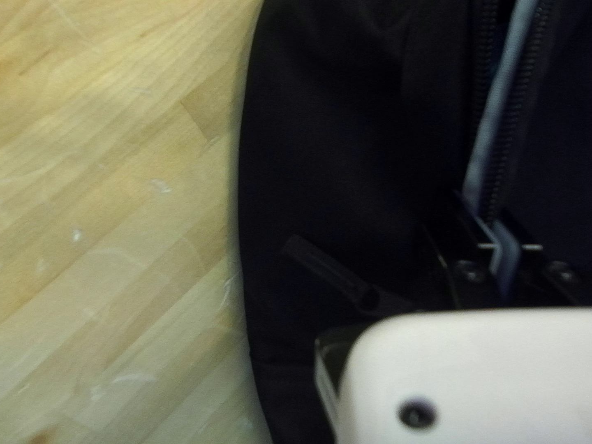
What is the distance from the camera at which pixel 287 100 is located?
0.677ft

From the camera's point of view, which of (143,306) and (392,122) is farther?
(143,306)

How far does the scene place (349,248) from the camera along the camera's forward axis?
0.691ft

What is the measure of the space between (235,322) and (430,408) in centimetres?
21.3

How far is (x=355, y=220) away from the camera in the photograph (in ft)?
0.676

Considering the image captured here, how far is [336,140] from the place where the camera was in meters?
0.202

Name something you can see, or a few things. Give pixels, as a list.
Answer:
- parted zipper (514, 123)

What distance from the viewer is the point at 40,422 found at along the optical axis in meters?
0.214

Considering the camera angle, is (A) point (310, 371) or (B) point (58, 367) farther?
(A) point (310, 371)

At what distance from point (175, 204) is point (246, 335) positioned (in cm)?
10.5

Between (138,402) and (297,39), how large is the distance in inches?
8.42

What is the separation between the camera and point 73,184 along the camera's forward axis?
19.1cm

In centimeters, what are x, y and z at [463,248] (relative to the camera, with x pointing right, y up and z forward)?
(5.2, -0.8, 13.4)

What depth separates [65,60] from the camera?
0.575 ft

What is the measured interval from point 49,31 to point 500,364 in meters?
0.191

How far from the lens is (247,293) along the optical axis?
246 mm

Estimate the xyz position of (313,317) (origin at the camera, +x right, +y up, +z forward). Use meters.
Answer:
(0.010, -0.052, 0.238)

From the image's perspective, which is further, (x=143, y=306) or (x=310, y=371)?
(x=310, y=371)
